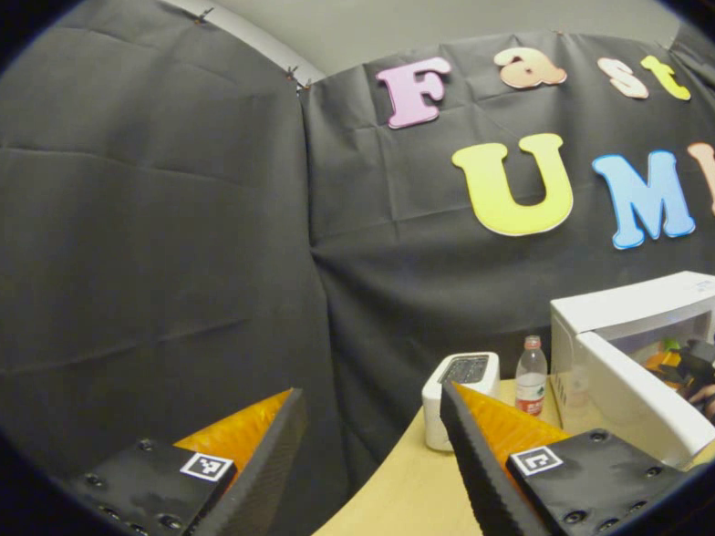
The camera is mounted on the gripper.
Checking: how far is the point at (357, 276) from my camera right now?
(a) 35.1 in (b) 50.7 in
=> (a) 35.1 in
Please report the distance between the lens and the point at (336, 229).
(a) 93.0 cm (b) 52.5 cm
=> (a) 93.0 cm
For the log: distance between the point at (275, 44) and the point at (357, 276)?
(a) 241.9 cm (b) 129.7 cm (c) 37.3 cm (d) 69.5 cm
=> (a) 241.9 cm
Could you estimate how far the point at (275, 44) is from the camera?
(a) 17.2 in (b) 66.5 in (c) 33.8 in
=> (b) 66.5 in
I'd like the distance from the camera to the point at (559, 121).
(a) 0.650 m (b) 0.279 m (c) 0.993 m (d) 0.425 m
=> (a) 0.650 m
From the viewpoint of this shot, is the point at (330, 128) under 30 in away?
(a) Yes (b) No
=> (b) No
